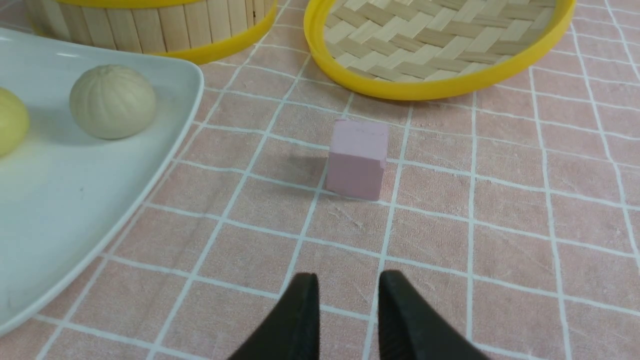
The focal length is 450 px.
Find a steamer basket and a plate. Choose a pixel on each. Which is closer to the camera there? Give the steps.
Steamer basket: pixel (194, 30), depth ≈ 36.3 cm
Plate: pixel (78, 179), depth ≈ 27.7 cm
Compare the depths: 27.7 < 36.3
Closer: plate
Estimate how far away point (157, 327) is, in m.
0.217
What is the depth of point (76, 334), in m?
0.212
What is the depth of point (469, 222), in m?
0.274
